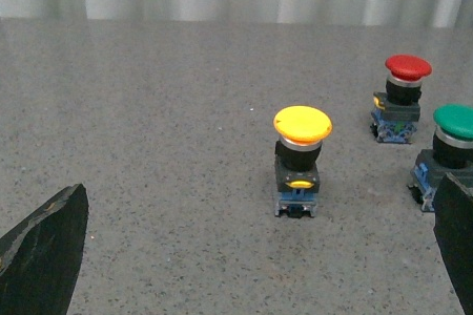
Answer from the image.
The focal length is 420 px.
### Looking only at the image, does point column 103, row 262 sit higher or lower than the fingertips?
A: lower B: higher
A

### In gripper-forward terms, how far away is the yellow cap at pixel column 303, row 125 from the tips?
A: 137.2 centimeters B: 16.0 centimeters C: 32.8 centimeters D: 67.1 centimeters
B

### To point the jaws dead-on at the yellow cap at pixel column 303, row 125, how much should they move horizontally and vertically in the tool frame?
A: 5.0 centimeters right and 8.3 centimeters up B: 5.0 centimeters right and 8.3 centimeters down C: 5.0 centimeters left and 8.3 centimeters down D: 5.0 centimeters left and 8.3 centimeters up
B

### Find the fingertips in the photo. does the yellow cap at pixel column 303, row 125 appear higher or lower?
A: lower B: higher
B

